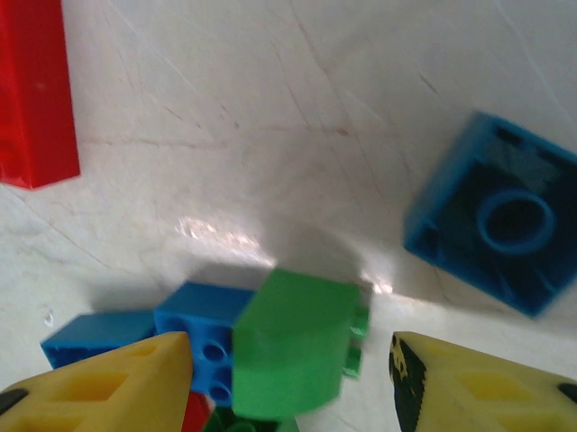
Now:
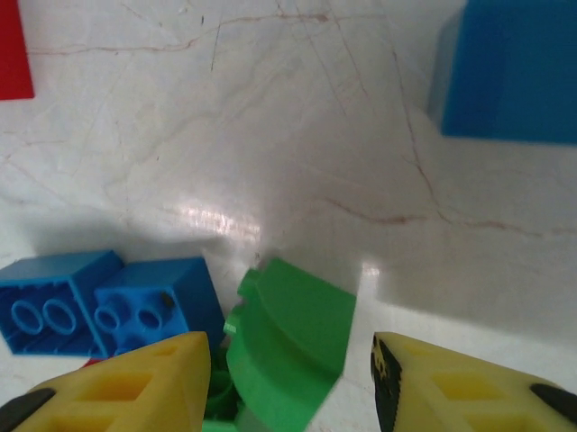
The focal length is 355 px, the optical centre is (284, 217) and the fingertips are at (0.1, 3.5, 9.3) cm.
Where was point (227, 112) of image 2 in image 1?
[255, 202]
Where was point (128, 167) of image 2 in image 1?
[163, 239]
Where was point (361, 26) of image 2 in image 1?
[377, 142]
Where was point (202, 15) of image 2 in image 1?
[236, 122]
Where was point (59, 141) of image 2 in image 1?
[100, 213]
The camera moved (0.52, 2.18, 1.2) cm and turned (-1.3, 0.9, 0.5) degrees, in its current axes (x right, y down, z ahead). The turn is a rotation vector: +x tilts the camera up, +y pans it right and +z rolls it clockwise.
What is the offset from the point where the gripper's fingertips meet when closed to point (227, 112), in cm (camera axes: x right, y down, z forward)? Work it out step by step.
Match in image 1: (255, 202)
Lens distortion: small
Corrected for the turn = (255, 202) rotated by (1.3, -0.9, -0.5) degrees = (249, 194)
Disparity in y = 194 - 112 = 82 px
Pixels from centre = 194 - 217 = -23 px
Depth = (focal length · move down - pixels from centre · move ahead) / disparity = (355 · 2.18 - (-23) · 1.2) / 82 = (773.9 - (-27.6)) / 82 = 801.5 / 82 = 9.8 cm
Right of the camera = (x - centre x) · depth / focal length = (227 - 284) · 9.8 / 355 = -1.6 cm
Down from the camera = (y - centre y) · depth / focal length = (112 - 217) · 9.8 / 355 = -2.9 cm
Offset = (right, down, depth) - fingertips = (-1.6, -2.9, 9.8) - (0.1, 3.5, 9.3) = (-1.7, -6.4, 0.5) cm
Is that point where the fingertips would close? no
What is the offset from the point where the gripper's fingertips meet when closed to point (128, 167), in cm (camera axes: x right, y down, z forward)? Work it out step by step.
Match in image 1: (163, 239)
Lens distortion: small
Corrected for the turn = (163, 239) rotated by (1.3, -0.9, -0.5) degrees = (157, 232)
Disparity in y = 232 - 167 = 65 px
Pixels from centre = 232 - 217 = 15 px
Depth = (focal length · move down - pixels from centre · move ahead) / disparity = (355 · 2.18 - 15 · 1.2) / 65 = (773.9 - 18) / 65 = 755.9 / 65 = 11.6 cm
Right of the camera = (x - centre x) · depth / focal length = (128 - 284) · 11.6 / 355 = -5.1 cm
Down from the camera = (y - centre y) · depth / focal length = (167 - 217) · 11.6 / 355 = -1.6 cm
Offset = (right, down, depth) - fingertips = (-5.1, -1.6, 11.6) - (0.1, 3.5, 9.3) = (-5.2, -5.1, 2.3) cm
Is that point where the fingertips would close? no
